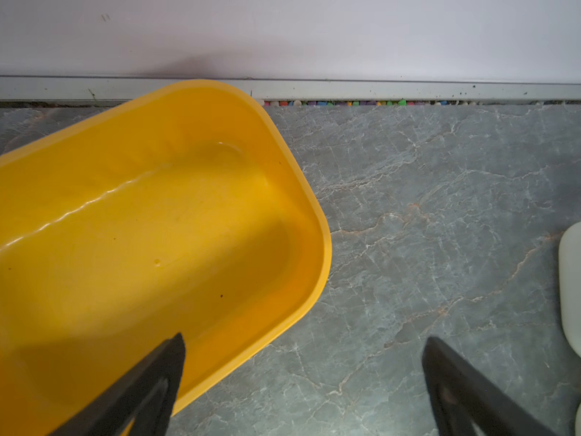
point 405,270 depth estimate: 0.242 m
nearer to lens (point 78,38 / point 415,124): point 78,38
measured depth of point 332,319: 0.224 m
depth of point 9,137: 0.203 m
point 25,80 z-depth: 0.219 m
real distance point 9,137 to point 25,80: 0.055 m
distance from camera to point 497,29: 0.229 m
